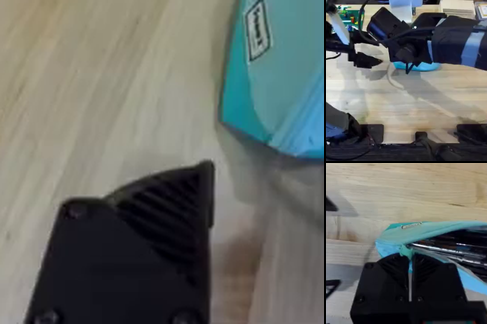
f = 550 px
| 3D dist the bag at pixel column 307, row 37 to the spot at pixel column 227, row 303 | 13.0 cm |
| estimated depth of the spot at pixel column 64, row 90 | 29.8 cm |
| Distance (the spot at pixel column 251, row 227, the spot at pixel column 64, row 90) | 12.1 cm |
